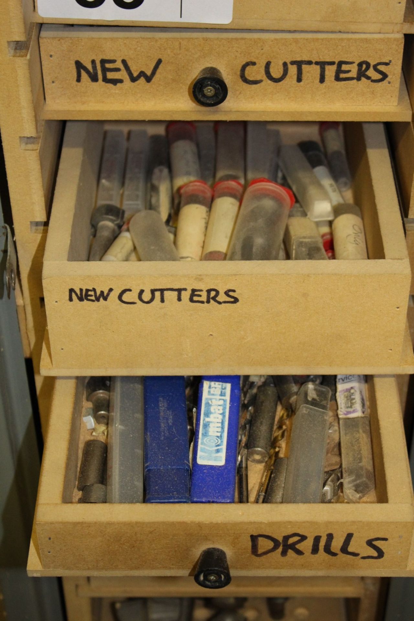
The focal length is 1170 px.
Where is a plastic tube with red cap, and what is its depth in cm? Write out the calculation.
Position in the image: (260, 222)
Opposite edges: (246, 260), (276, 183)
Size in the image = sqrt((276 - 246)^2 + (260 - 183)^2) = 83 px
Real size: about 5.3 cm
Distance = focal length * real size / size in the image = 1170 * 5.3 / 83 = 74.7 cm
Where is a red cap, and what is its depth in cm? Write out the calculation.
Position in the image: (276, 186)
Opposite edges: (253, 179), (294, 197)
Size in the image = sqrt((294 - 253)^2 + (197 - 179)^2) = 45 px
Real size: about 3.0 cm
Distance = focal length * real size / size in the image = 1170 * 3.0 / 45 = 78.0 cm
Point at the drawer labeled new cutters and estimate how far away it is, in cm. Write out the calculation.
Position in the image: (240, 62)
Opposite edges: (44, 72), (399, 72)
Size in the image = 399 - 44 = 355 px
Real size: about 20.6 cm
Distance = focal length * real size / size in the image = 1170 * 20.6 / 355 = 67.9 cm
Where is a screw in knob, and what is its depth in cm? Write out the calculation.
Position in the image: (213, 569)
Opposite edges: (212, 588), (213, 548)
Size in the image = sqrt((213 - 212)^2 + (588 - 548)^2) = 40 px
Real size: about 2.3 cm
Distance = focal length * real size / size in the image = 1170 * 2.3 / 40 = 67.3 cm
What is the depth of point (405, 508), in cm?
66.6
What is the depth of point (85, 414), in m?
0.77
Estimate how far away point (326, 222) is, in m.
0.79
